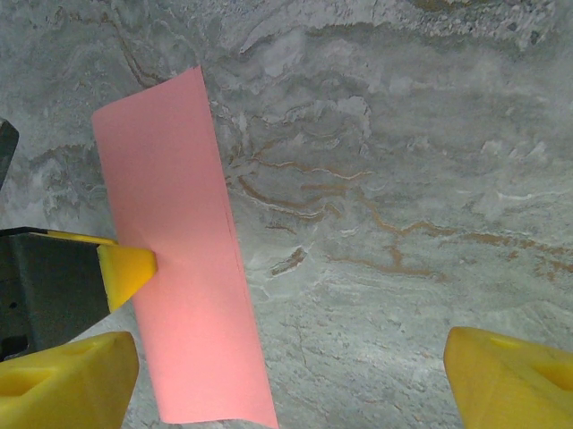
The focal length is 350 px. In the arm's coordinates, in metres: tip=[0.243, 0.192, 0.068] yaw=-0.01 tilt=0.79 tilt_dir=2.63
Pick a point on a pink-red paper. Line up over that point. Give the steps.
Pink-red paper: pixel (158, 149)
Spot straight below the gripper: (384, 296)
Gap right in the picture ≈ -0.142 m
Gap up in the picture ≈ 0.066 m
Picture right, in the arm's axes = (cos(yaw), sin(yaw)) = (cos(-0.01), sin(-0.01)) = (1.000, -0.010)
Picture up, in the arm's axes = (-sin(yaw), cos(yaw)) = (0.010, 1.000)
Move = gap right × picture right + gap up × picture up = -0.142 × (1.000, -0.010) + 0.066 × (0.010, 1.000) = (-0.141, 0.067) m
Target = tip + move = (0.243, 0.192) + (-0.141, 0.067) = (0.102, 0.259) m
Length of the move = √((-0.141)² + 0.067²) = 0.156 m
Already lined up (within 0.02 m)? 0.156 ≥ 0.02, so no
